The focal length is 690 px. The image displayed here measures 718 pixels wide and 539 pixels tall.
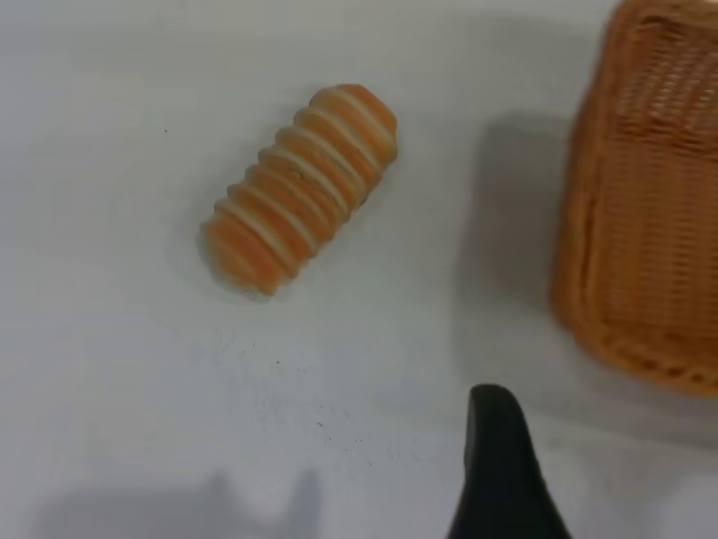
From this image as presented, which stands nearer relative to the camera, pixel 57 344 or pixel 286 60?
pixel 57 344

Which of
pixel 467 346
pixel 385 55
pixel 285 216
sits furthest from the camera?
pixel 385 55

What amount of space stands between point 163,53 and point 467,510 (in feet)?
1.200

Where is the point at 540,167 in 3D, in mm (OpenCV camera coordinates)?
(105, -67, 419)

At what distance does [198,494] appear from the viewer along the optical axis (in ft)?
1.020

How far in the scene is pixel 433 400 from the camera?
35.1 centimetres

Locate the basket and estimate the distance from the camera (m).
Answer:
(646,202), 0.409 m

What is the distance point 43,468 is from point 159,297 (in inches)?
3.60

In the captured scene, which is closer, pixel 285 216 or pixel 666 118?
pixel 285 216

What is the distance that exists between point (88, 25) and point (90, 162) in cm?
8.7

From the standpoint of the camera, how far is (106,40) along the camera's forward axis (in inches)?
15.22

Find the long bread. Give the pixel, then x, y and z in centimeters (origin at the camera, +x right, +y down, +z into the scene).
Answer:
[300, 185], at (-3.0, -4.2, 31.4)

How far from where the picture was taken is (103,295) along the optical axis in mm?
334

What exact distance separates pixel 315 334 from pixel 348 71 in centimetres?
16.8

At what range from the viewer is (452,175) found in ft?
1.326

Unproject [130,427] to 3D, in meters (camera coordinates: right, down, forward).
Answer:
(-0.107, 0.068, 0.315)

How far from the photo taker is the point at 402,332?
14.21 inches

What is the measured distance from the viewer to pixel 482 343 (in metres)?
0.369

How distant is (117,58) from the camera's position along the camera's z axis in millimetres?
384
